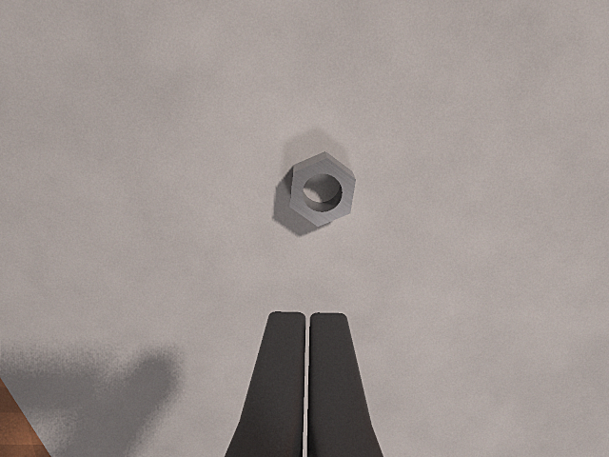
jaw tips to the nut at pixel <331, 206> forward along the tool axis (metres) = 0.106
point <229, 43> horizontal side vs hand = left
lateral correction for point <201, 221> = left
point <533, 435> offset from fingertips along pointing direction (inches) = 4.4
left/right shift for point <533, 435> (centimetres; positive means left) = -12.4
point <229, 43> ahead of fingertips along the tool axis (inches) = 4.6
